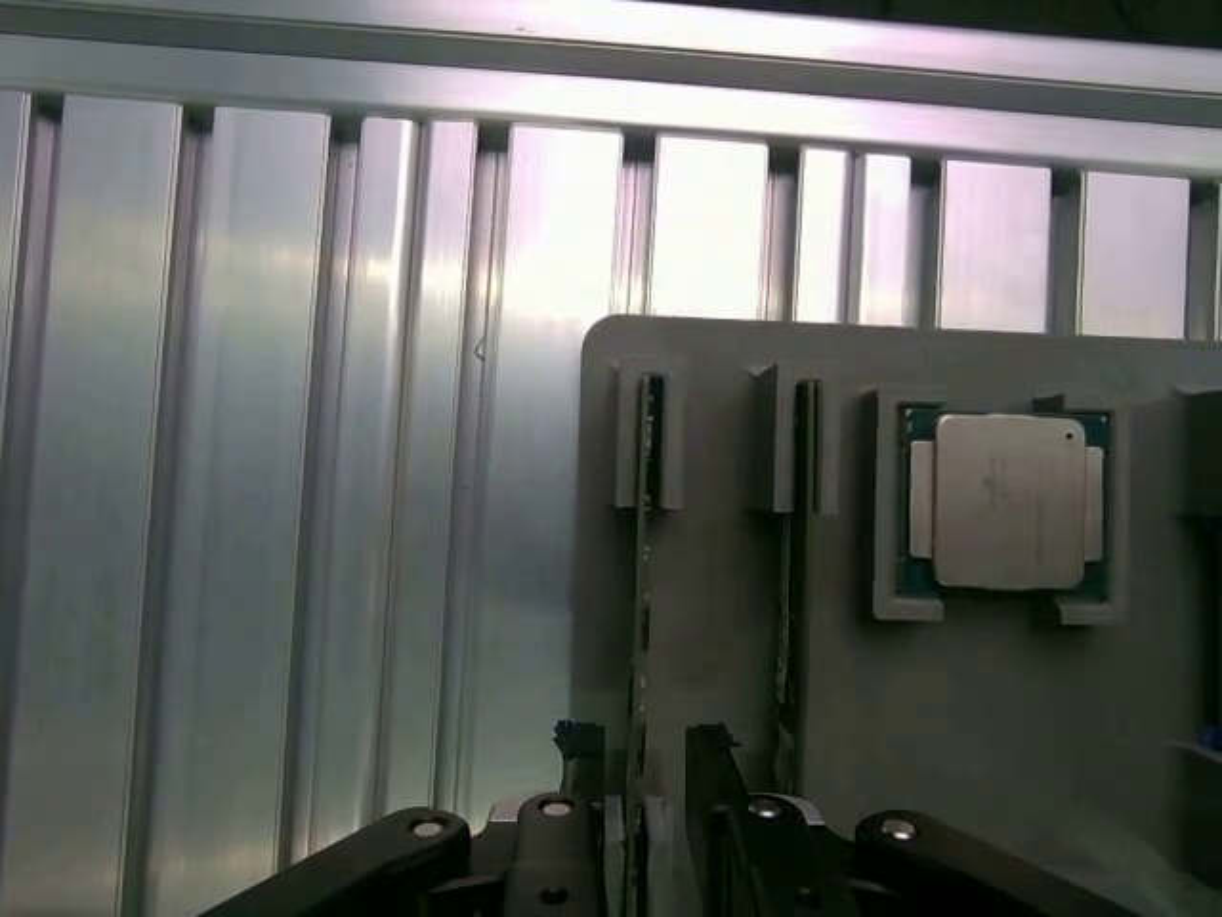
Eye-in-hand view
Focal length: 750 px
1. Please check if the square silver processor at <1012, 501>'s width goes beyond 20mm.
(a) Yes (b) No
(a) Yes
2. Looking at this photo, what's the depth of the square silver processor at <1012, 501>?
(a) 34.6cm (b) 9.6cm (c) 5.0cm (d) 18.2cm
(d) 18.2cm
